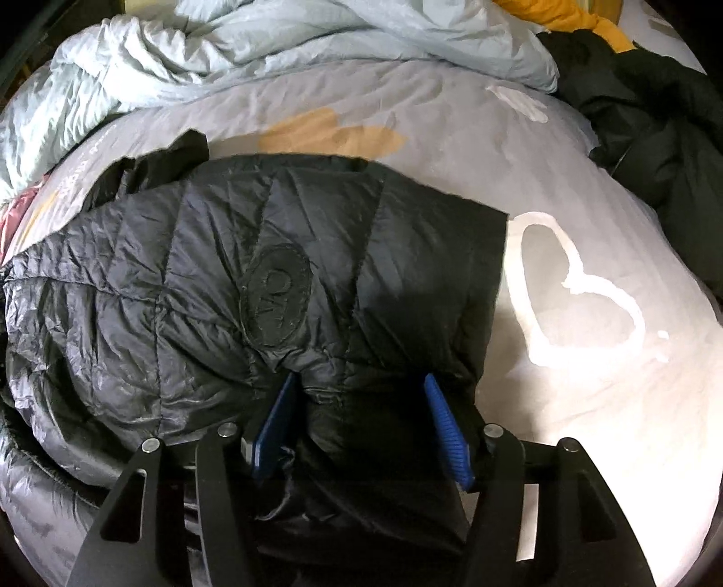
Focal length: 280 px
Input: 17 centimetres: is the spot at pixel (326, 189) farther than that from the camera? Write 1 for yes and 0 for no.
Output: 0
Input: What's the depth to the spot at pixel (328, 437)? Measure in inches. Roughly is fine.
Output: 4 inches
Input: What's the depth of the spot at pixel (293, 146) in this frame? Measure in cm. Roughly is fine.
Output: 21 centimetres
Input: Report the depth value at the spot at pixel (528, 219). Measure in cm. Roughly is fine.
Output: 17 centimetres
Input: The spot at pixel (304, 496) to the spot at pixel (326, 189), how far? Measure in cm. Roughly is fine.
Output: 13 centimetres
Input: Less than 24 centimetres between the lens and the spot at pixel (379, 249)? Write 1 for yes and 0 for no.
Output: 1
